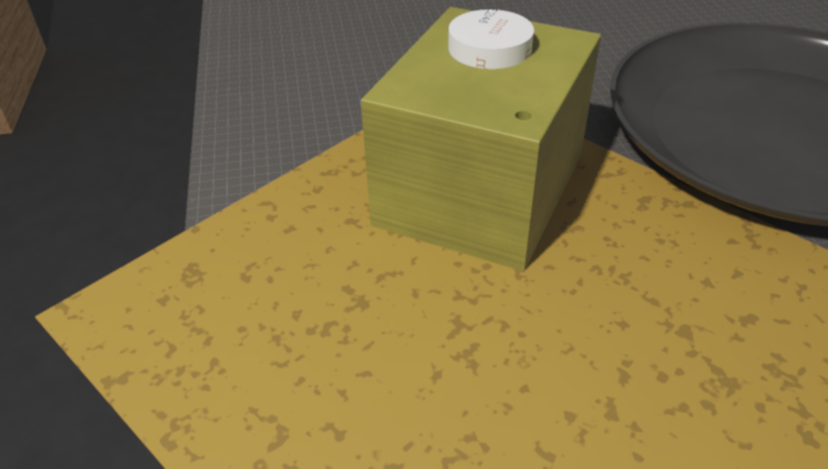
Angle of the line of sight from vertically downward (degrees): 48°
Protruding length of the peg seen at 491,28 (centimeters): 1.1 centimetres
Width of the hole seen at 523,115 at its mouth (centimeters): 0.8 centimetres
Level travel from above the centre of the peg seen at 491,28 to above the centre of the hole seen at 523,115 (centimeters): 6.5 centimetres
